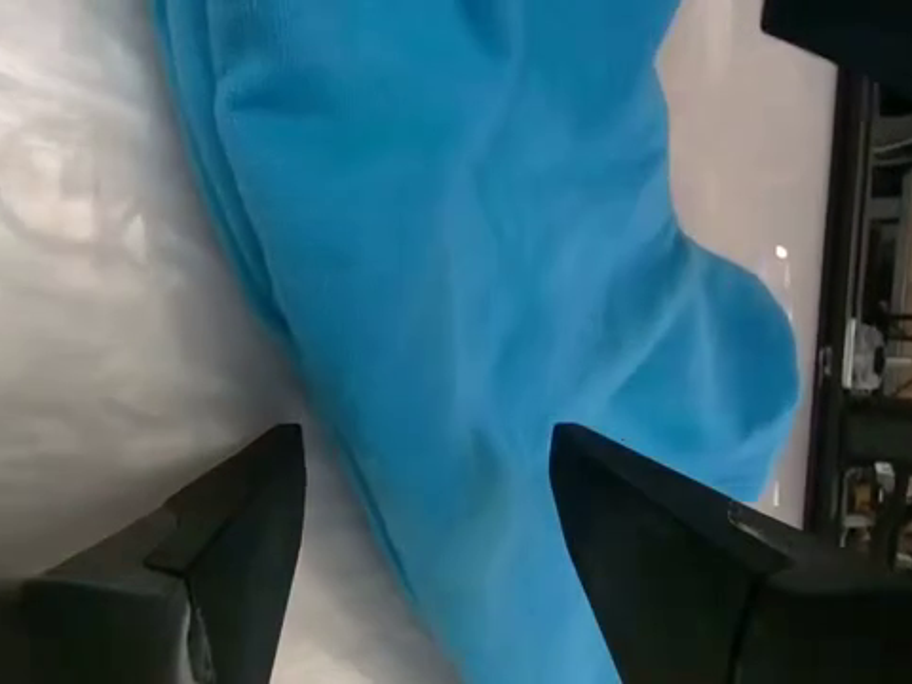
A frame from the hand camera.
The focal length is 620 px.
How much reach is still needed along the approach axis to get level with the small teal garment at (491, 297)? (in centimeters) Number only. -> 4
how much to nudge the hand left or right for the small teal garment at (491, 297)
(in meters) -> right: 0.02
